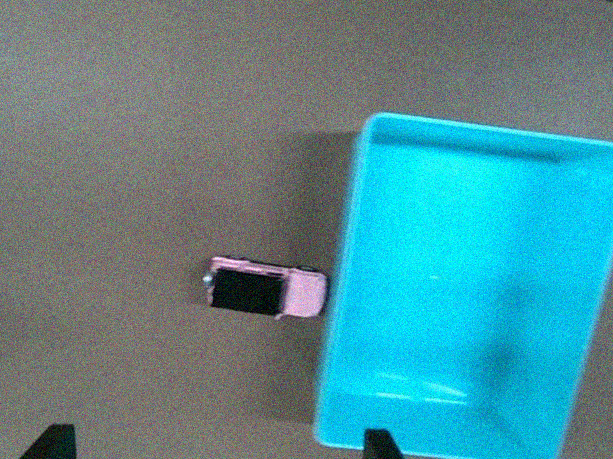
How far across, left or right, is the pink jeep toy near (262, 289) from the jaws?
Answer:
Right 2.1 centimetres.
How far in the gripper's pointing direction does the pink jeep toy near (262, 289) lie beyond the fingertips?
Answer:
34.4 centimetres.
